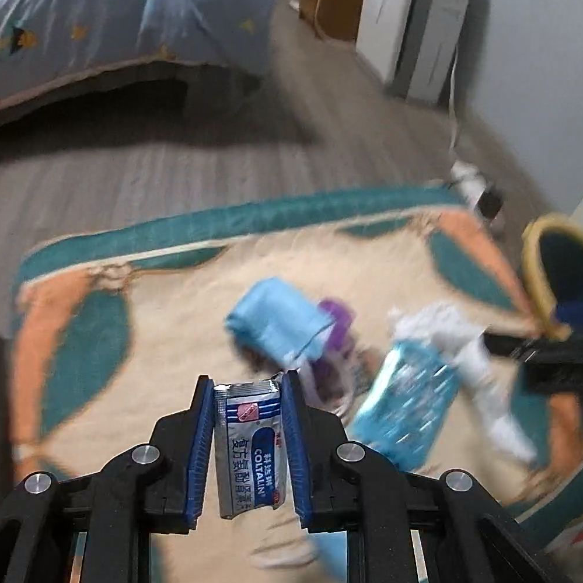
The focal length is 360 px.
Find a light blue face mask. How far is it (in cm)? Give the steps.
Location: (273, 321)
Edge pixels: (242, 297), (321, 357)
Apparent size = sqrt((321 - 242)**2 + (357 - 297)**2) = 99 px
Actual size ~ 7.3 cm
Distance = focal length * actual size / apparent size = 360 * 7.3 / 99 = 26.5 cm
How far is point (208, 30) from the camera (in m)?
0.627
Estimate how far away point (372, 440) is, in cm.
24.3
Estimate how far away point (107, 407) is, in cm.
25.6
